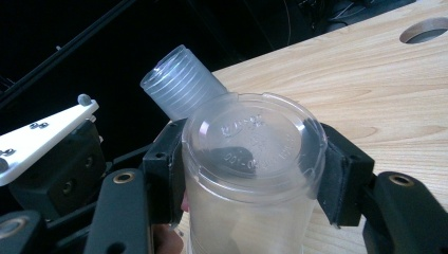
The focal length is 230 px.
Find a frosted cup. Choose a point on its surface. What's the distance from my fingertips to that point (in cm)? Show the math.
Where the fingertips would meet: pixel (241, 140), depth ~ 11.2 cm
Frosted cup: pixel (254, 140), depth ~ 8.5 cm
Forward = object depth - fingertip depth = 8.5 - 11.2 = -2.7 cm
Right of the fingertips ~ 0.2 cm
Down from the fingertips ~ -0.1 cm
Distance = sqrt(forward**2 + right**2 + down**2) = sqrt((-2.7)**2 + 0.2**2 + (-0.1)**2) = 2.7 cm
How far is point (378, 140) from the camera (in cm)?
22.9
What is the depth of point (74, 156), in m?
0.133
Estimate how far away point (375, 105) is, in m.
0.261
